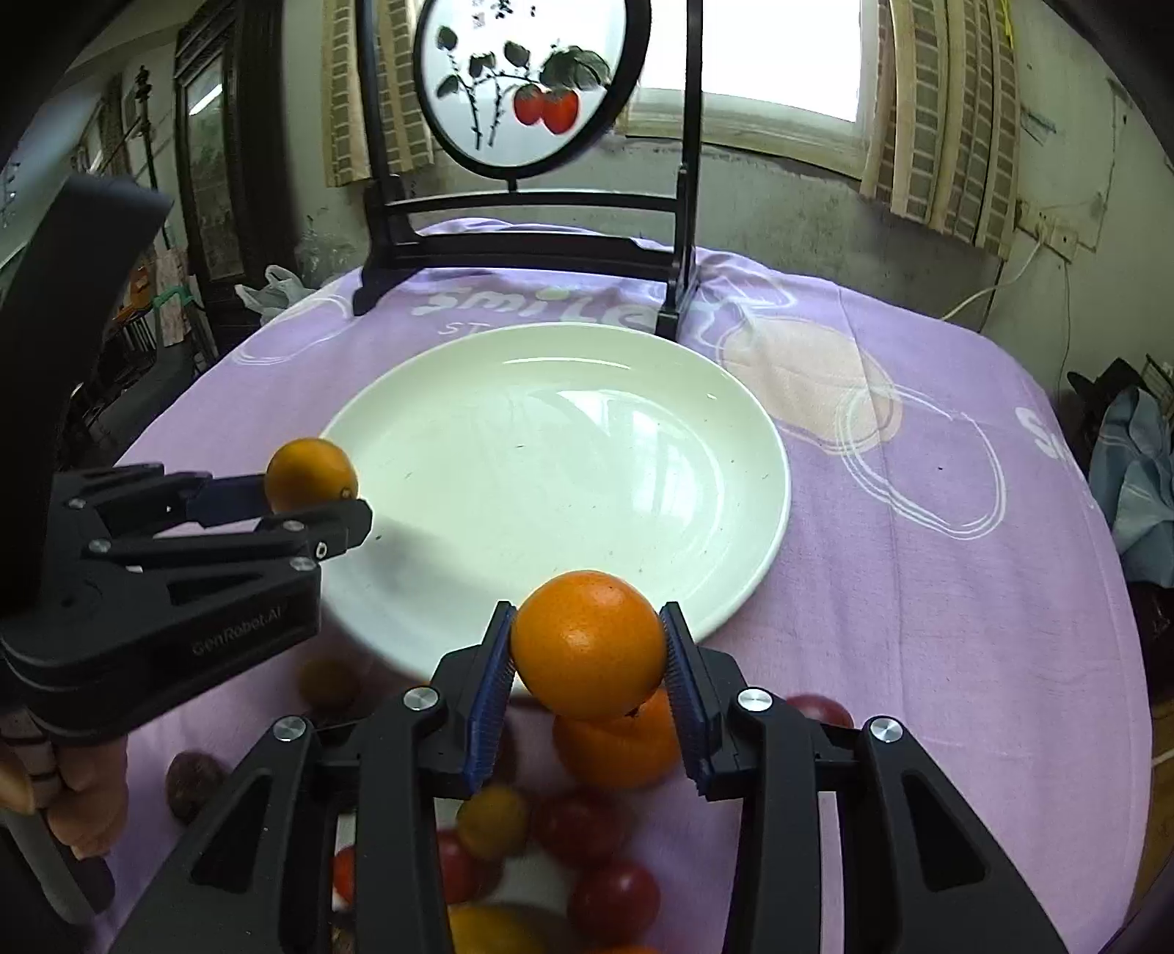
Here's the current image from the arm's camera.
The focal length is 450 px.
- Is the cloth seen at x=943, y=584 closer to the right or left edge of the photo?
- Right
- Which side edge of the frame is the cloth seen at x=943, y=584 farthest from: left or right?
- Left
